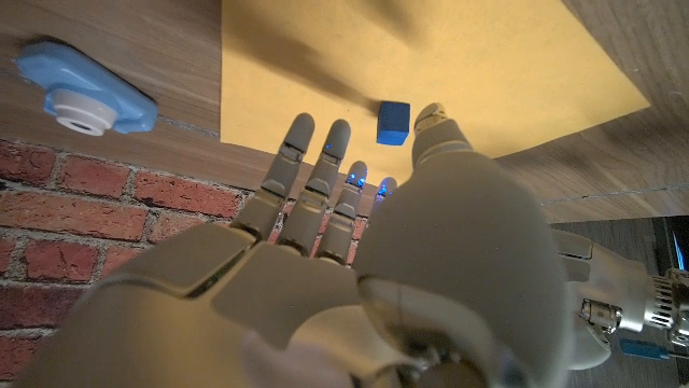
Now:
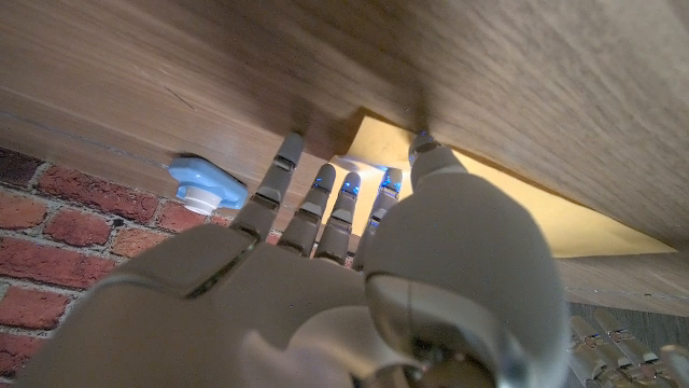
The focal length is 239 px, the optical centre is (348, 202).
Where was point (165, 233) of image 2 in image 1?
[72, 195]
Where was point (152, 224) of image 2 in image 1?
[51, 185]
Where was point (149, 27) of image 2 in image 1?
out of view
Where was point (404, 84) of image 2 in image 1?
out of view
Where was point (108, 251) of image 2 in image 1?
out of view
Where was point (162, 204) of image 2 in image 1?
[61, 159]
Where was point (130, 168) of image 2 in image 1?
out of view
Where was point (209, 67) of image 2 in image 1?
out of view
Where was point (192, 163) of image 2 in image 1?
[50, 49]
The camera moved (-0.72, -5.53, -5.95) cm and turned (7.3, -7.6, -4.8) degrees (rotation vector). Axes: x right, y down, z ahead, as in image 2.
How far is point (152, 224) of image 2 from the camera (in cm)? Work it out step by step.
Match in image 1: (51, 185)
Lens distortion: small
Without the rotation = (51, 185) rotated by (-7.3, 7.6, 4.8) degrees = (123, 196)
Parallax in x = 123 - 152 = -29 px
Pixels from centre = 123 - 348 = -225 px
Depth = (focal length × move right - pixels from centre × move ahead) / parallax = (239 × (-0.72) - (-225) × (-5.95)) / (-29) = (-172.08 - 1338.75) / (-29) = -1510.83 / (-29) = 52.1 cm
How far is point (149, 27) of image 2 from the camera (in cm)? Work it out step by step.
Match in image 1: out of view, so can't triangulate
Estimated depth ≈ 13.2 cm
